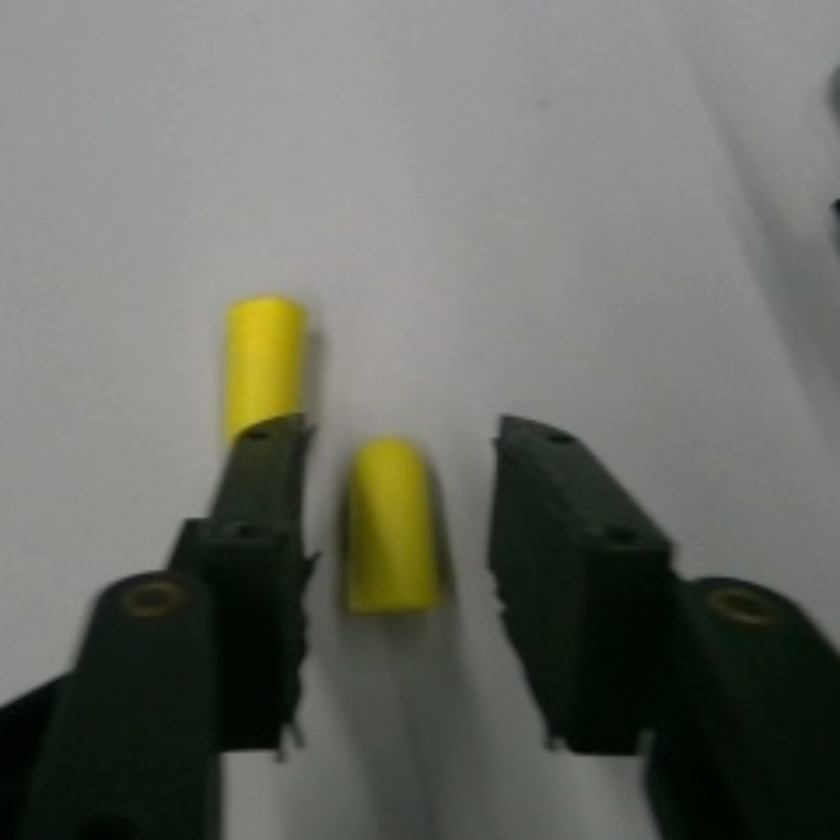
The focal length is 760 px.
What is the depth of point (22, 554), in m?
0.117
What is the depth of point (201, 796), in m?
0.047
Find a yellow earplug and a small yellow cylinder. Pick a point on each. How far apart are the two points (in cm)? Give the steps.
Yellow earplug: at (390, 505), depth ≈ 10.5 cm
Small yellow cylinder: at (267, 320), depth ≈ 11.2 cm
Offset across the image ≈ 3.2 cm
Depth offset = 11.2 − 10.5 = 0.7 cm
Total distance = √(offset across the image² + depth offset²) = √(3.2² + 0.7²) = 3.3 cm
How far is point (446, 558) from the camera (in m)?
0.112
